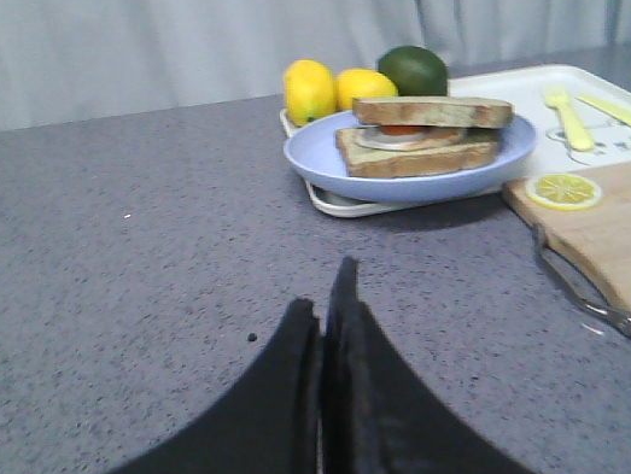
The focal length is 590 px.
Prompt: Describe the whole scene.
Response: A sandwich sits on a light blue plate near the back of a dark speckled surface, with yellow and dark green fruit-like items behind it. To the right are a wooden board with a lemon slice, a metal utensil, and a white tray holding pale yellow-green utensils. Dark gripper fingers reach in from the bottom of the view.

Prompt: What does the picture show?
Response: It shows a gripper's view of a speckled countertop with food, a plate, a cutting board and utensils on it.

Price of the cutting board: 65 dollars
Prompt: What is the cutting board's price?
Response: 65 dollars

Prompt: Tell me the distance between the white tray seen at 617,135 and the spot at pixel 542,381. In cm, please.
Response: 35.2 centimetres

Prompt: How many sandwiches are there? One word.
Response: One

